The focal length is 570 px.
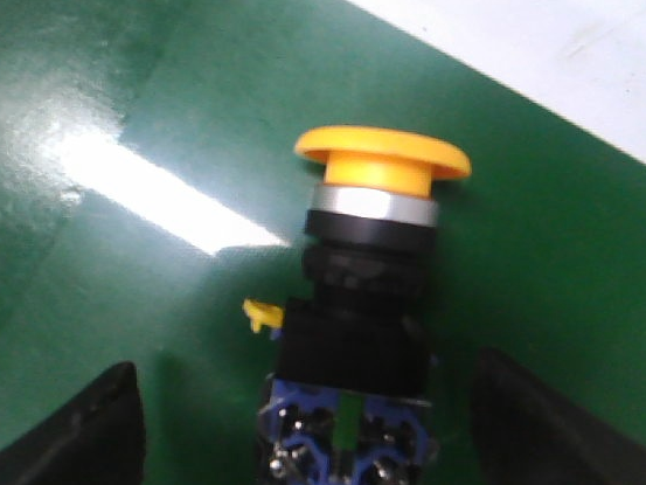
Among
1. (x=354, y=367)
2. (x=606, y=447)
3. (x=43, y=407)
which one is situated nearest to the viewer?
(x=606, y=447)

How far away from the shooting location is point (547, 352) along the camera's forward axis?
0.150 metres

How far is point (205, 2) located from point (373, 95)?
0.050 meters

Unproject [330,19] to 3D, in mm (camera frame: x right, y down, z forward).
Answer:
(2, -58, 152)

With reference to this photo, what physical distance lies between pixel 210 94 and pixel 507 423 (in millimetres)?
105

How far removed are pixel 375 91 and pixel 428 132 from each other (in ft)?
0.057

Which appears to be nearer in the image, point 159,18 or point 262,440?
point 262,440

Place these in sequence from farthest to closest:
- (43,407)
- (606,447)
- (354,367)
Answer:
1. (43,407)
2. (354,367)
3. (606,447)

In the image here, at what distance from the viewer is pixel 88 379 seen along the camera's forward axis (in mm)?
143

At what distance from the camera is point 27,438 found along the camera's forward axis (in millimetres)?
84

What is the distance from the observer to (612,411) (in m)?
0.150

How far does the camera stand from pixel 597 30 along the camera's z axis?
226mm

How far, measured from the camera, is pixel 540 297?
151 millimetres

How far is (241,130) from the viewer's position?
149 mm

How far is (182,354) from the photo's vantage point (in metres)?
0.145

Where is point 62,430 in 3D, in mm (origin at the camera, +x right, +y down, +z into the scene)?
(-39, 28, 85)

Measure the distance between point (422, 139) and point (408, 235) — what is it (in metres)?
0.020

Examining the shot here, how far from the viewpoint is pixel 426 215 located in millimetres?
119

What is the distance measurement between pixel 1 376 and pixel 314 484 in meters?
0.083

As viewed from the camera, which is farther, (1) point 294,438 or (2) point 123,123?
(2) point 123,123

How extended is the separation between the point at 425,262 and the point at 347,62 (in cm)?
5.6

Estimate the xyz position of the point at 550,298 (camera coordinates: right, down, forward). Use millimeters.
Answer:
(58, 14, 151)

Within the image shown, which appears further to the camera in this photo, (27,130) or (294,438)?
(27,130)
